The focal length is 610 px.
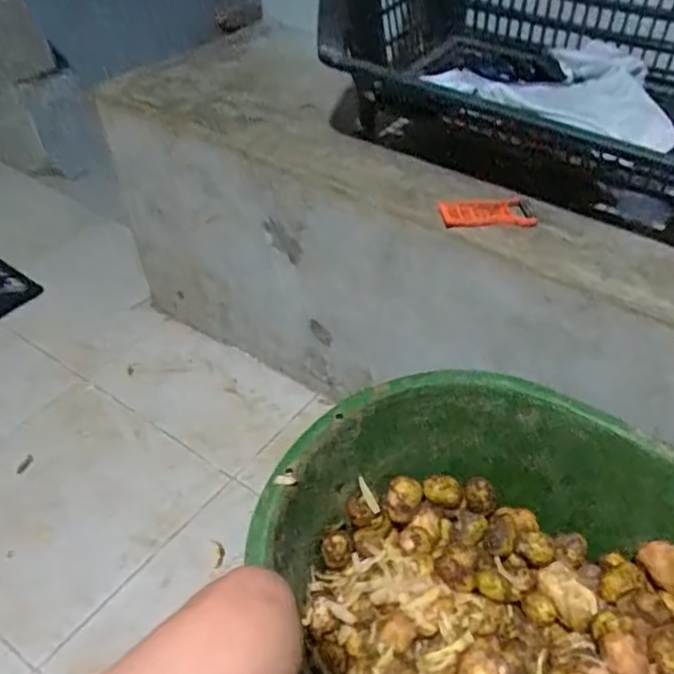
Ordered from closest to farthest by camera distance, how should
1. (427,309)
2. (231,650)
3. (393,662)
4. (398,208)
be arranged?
(231,650) → (393,662) → (398,208) → (427,309)

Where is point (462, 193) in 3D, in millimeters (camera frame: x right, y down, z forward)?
(177, -197, 868)

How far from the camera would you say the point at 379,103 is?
1.002m

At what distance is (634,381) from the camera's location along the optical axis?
76.3cm

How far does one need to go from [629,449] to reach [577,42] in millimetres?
675

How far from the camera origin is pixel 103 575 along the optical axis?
0.952m

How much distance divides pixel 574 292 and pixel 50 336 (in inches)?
43.21

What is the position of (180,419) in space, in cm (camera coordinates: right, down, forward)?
(-29.6, 16.2, 117.1)

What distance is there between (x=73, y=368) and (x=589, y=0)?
1.139 meters

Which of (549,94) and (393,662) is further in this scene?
(549,94)

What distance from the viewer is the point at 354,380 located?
1.099 m

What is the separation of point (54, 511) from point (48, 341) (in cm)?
44.4

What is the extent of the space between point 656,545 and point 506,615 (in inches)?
9.12

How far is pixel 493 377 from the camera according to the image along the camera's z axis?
0.828m

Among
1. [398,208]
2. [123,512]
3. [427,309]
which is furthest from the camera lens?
[123,512]

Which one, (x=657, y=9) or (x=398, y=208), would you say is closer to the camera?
(x=398, y=208)

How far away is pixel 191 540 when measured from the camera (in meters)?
0.990

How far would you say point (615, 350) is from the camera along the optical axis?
755 millimetres

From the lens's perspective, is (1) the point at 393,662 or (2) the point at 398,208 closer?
(1) the point at 393,662

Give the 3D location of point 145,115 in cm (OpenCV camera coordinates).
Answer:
(-32.0, -36.7, 110.6)

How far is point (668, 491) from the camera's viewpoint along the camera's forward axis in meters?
0.755

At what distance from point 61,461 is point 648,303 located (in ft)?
3.199

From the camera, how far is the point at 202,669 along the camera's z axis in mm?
380
